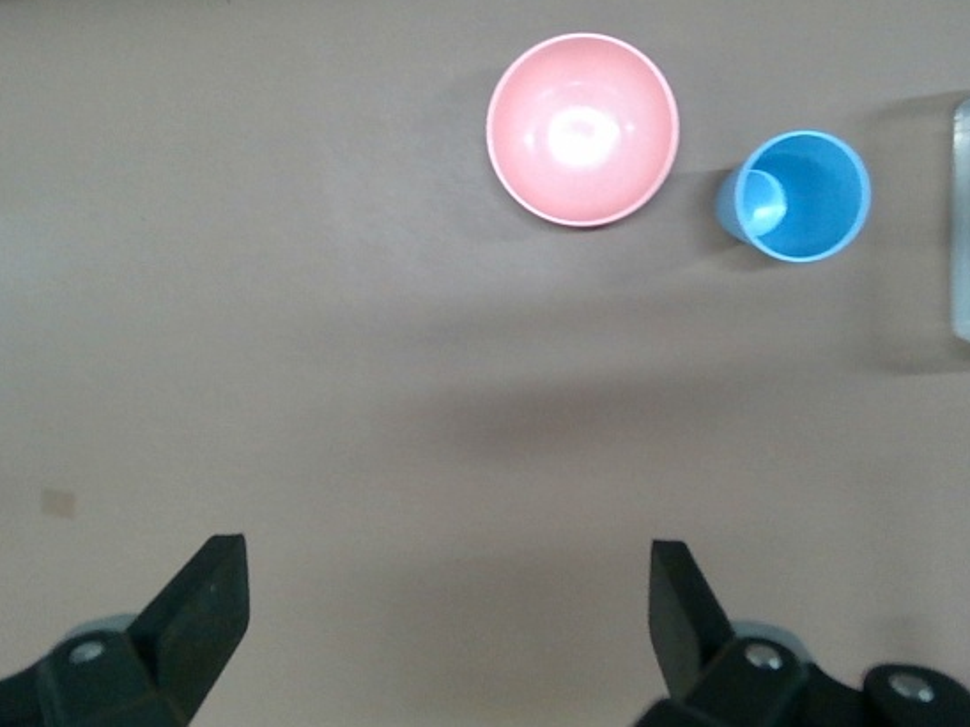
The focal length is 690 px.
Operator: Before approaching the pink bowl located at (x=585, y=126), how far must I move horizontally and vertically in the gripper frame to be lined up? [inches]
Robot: right 3.1 inches / up 6.1 inches
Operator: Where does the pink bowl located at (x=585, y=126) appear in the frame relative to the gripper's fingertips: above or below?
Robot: above
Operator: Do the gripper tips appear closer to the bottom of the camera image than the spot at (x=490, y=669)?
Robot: no
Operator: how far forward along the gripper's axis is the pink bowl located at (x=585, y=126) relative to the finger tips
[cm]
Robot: about 38.5 centimeters
